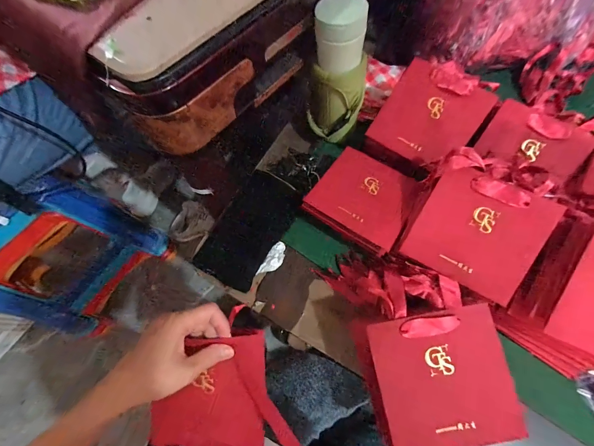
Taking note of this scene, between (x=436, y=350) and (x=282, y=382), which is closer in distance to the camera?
(x=436, y=350)

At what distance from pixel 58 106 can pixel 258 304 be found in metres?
0.487

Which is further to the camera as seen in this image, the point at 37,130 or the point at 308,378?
the point at 37,130

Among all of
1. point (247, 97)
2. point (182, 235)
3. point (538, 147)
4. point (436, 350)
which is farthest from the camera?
point (182, 235)

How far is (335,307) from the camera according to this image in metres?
0.424

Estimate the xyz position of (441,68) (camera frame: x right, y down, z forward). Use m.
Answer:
(0.220, -0.236, 0.429)

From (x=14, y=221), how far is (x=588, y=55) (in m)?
1.153

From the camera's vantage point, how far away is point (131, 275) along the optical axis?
33.03 inches

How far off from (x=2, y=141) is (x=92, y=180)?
704mm

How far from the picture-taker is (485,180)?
14.28 inches

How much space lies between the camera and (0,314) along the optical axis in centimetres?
74.8

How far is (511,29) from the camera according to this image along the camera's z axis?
19.44 inches

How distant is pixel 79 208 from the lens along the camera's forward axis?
60.6cm

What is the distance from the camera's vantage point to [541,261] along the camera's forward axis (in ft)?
1.130

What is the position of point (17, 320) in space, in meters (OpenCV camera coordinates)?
(-0.797, 0.277, 0.801)

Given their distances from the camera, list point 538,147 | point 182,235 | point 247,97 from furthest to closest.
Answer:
point 182,235, point 538,147, point 247,97

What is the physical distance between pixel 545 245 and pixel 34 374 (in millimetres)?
1335

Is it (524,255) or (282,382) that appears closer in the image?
(524,255)

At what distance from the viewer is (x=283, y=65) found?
399 mm

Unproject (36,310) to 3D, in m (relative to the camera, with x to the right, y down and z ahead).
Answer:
(-0.774, 0.258, 0.834)

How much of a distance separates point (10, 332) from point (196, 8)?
1.015 meters

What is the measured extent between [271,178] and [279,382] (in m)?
0.321

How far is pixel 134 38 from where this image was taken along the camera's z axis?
0.276 m
